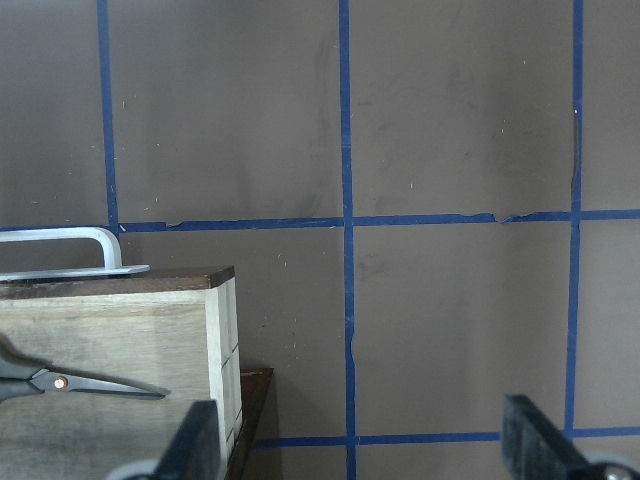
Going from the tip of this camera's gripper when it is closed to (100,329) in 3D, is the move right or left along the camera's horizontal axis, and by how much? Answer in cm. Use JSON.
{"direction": "left", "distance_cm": 18.5}

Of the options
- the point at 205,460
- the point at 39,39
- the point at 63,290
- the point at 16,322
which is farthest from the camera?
the point at 39,39

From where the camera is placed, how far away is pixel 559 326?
19.84 inches

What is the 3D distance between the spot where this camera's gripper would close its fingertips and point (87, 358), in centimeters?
28.3

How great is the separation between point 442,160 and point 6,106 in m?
0.45

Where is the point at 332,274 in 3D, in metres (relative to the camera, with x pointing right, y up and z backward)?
(0.012, -0.035, -0.497)

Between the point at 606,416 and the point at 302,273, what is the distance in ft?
1.23

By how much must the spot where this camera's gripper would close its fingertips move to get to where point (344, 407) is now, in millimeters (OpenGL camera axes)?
(13, -125, -351)

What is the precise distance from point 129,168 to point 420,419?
0.41m

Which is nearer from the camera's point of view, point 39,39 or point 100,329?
point 100,329

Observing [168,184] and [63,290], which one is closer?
[63,290]

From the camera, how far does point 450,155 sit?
48.5 cm

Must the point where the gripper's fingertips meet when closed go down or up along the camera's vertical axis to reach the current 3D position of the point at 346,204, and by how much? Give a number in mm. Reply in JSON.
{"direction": "up", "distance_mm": 97}

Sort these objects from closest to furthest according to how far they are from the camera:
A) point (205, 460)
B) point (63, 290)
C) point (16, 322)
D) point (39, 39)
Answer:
1. point (205, 460)
2. point (63, 290)
3. point (16, 322)
4. point (39, 39)

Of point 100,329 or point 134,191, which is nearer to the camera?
point 100,329

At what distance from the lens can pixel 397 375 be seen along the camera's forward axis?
50.9cm

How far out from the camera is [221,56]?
47.2cm

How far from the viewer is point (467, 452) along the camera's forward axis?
0.52 meters

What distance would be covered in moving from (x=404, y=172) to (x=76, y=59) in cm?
35.5

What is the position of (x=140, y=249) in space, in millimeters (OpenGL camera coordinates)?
(-192, -8, -493)

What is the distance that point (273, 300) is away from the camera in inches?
19.65

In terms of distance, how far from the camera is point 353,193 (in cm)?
48.8

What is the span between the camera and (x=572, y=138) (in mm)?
484

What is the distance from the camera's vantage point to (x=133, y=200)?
487mm

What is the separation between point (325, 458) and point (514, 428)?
429mm

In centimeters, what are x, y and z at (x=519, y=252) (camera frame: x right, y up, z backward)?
(21.1, -1.1, -49.6)

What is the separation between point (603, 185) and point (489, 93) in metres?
0.16
